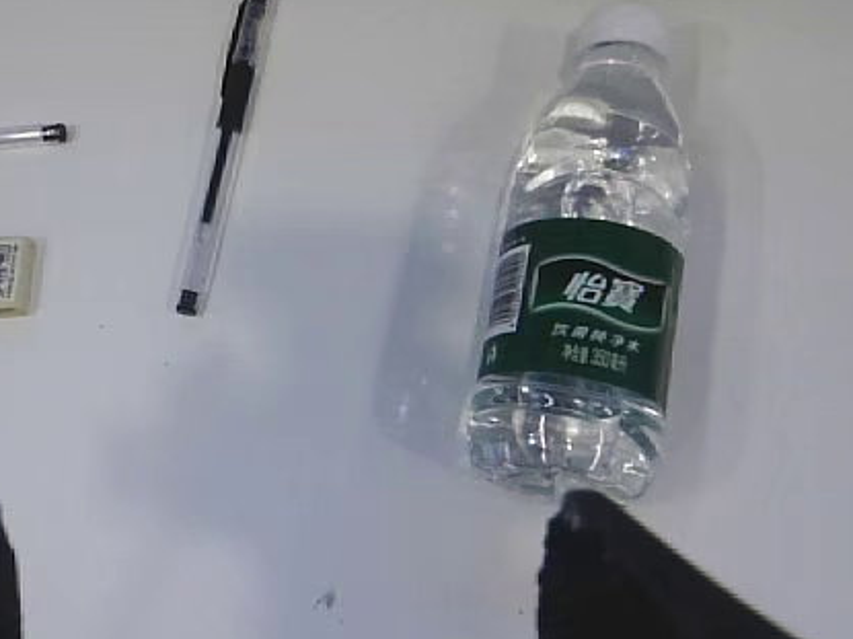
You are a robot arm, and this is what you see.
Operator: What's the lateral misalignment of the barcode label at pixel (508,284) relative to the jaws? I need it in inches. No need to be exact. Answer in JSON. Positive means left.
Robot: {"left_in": -3}
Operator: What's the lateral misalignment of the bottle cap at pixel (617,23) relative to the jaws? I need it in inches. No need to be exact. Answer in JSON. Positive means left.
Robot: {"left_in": -5}
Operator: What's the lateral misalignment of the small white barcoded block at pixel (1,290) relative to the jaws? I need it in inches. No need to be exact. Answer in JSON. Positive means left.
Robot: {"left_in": 4}
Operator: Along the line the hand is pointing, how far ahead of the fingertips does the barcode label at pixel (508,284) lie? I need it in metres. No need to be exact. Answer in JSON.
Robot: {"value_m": 0.20}
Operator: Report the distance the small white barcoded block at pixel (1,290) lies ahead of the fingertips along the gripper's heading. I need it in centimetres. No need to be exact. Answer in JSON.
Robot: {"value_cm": 28}
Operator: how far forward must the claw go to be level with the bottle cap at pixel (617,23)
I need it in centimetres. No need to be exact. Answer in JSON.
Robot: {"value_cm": 27}
